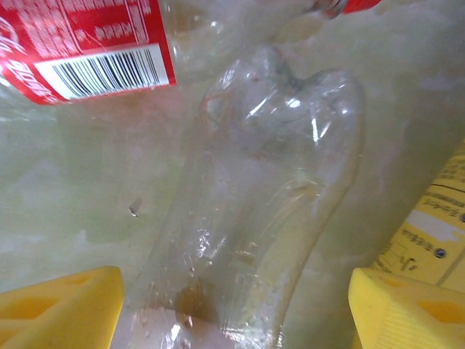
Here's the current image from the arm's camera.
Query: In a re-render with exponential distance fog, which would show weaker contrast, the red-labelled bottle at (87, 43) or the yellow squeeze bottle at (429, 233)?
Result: the yellow squeeze bottle
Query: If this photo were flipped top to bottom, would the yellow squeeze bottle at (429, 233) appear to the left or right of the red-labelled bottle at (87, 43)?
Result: right
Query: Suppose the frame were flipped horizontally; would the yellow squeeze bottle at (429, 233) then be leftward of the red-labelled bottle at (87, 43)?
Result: yes
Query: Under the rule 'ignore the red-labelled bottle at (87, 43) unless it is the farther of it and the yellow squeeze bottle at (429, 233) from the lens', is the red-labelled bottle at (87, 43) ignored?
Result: yes
